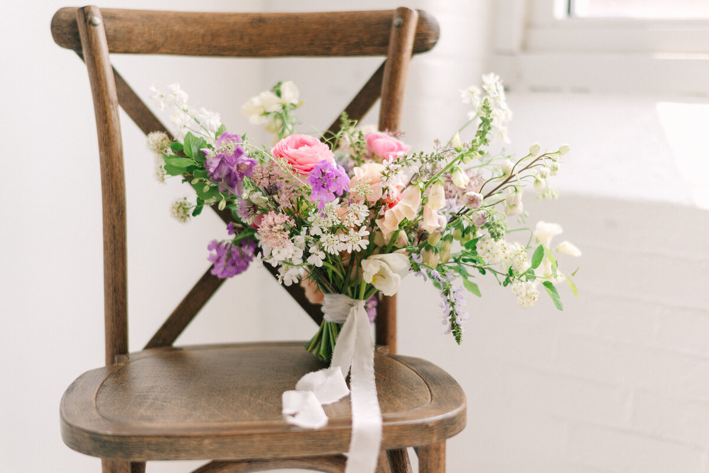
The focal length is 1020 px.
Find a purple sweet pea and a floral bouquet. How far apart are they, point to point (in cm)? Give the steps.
Purple sweet pea: at (228, 163), depth ≈ 98.2 cm
Floral bouquet: at (368, 205), depth ≈ 99.7 cm
Difference in the image plane ≈ 14.1 cm
Depth difference = 99.7 − 98.2 = 1.5 cm
Total distance = √(difference in the image plane² + depth difference²) = √(14.1² + 1.5²) = 14.2 cm
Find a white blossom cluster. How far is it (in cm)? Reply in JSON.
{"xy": [185, 113], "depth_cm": 103.5}
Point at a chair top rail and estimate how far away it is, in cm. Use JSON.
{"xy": [244, 32], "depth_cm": 121.4}
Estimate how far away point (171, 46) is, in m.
1.195
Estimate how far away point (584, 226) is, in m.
1.333
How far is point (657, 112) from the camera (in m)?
1.417
